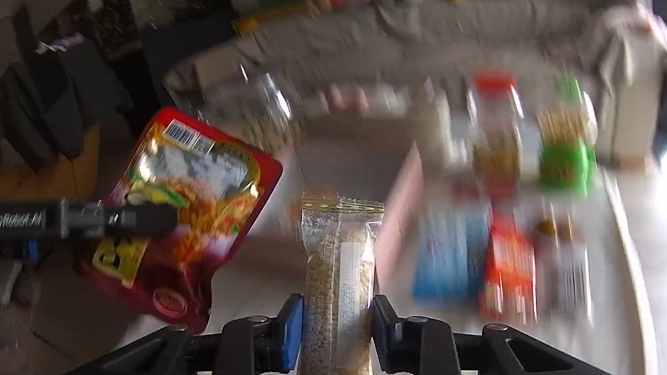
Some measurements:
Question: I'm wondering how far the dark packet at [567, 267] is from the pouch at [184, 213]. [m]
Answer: about 0.38 meters

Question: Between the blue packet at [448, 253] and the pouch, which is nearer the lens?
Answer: the pouch

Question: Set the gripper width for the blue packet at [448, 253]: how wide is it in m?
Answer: about 0.08 meters

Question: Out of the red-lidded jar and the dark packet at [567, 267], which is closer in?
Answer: the dark packet

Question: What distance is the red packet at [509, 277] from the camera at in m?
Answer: about 0.34 meters

